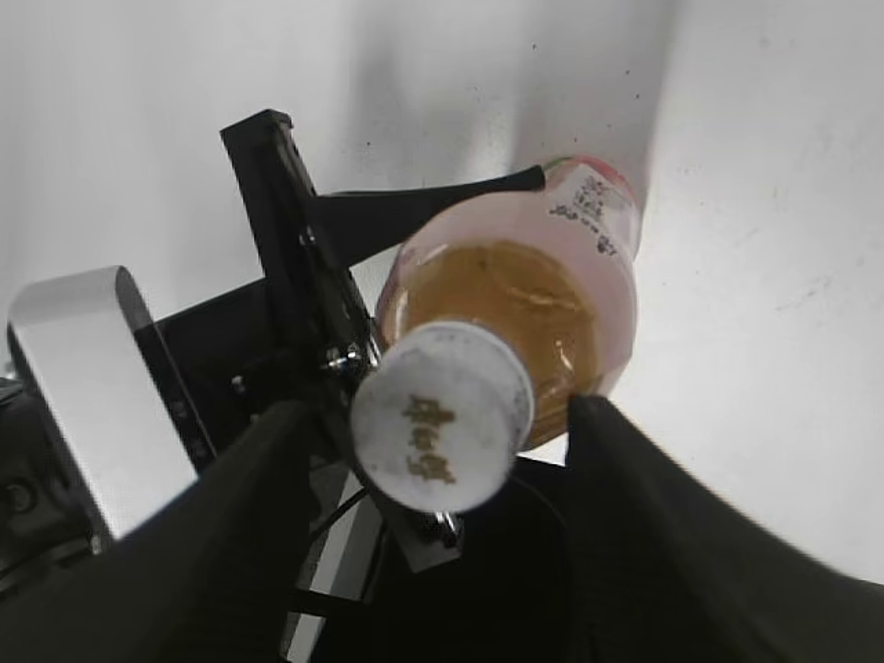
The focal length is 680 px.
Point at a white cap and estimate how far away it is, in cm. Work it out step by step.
Pixel: (444, 415)
Endpoints: (398, 502), (484, 330)
Apparent size = √((484 - 398)² + (502 - 330)²) = 192 px
True size ≈ 3.1 cm
Depth = focal length × true size / apparent size = 680 × 3.1 / 192 = 11.0 cm
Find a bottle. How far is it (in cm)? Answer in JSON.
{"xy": [507, 303], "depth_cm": 13.2}
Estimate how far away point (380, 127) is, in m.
0.324
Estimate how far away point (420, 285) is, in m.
0.144
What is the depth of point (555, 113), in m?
0.297
